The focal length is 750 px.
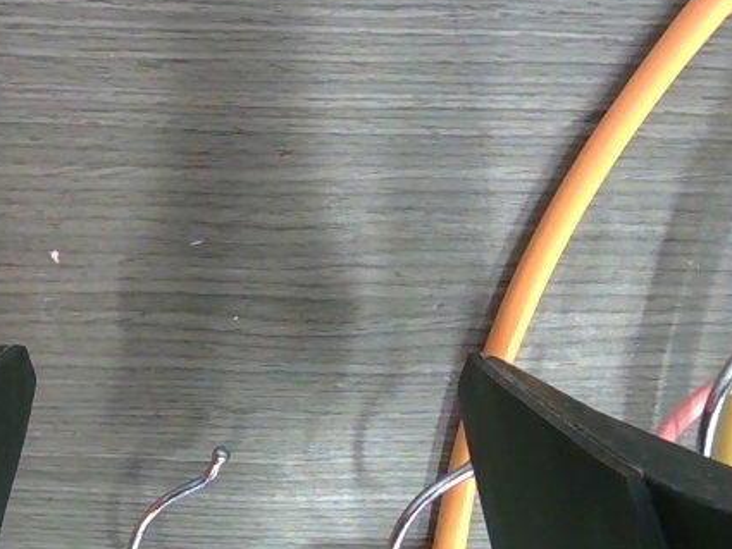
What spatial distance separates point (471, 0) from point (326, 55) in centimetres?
3.8

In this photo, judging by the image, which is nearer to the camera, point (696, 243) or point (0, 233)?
point (0, 233)

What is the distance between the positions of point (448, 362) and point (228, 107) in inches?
3.44

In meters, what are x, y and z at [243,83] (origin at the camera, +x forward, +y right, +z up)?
(0.183, -0.031, 0.048)

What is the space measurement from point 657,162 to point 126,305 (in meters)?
0.141

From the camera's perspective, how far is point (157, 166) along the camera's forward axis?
7.20 inches

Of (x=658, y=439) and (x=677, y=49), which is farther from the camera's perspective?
(x=677, y=49)

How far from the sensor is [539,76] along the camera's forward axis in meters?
0.194

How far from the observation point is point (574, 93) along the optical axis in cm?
19.6

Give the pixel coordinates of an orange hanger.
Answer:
(600, 174)

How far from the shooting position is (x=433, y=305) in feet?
0.652

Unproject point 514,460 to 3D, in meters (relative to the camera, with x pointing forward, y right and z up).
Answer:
(0.123, 0.023, -0.030)

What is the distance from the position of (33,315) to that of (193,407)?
0.048 metres

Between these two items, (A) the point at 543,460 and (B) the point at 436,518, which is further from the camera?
(B) the point at 436,518

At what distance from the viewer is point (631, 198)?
20.2cm

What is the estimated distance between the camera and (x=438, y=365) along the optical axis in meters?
0.201

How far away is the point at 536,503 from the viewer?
11.4 cm

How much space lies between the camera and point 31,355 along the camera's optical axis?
7.27 inches
